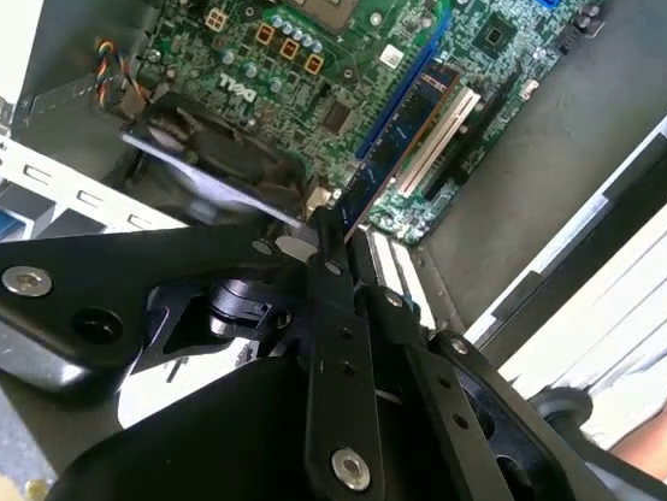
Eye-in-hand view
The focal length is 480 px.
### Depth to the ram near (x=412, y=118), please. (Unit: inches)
5.8

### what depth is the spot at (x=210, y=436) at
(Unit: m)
0.066

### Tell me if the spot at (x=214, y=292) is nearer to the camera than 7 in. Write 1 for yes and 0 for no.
1

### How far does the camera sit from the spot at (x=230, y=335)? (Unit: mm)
105

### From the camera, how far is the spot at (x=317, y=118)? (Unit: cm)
34.1

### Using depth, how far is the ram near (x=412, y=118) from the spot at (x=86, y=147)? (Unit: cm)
16.0

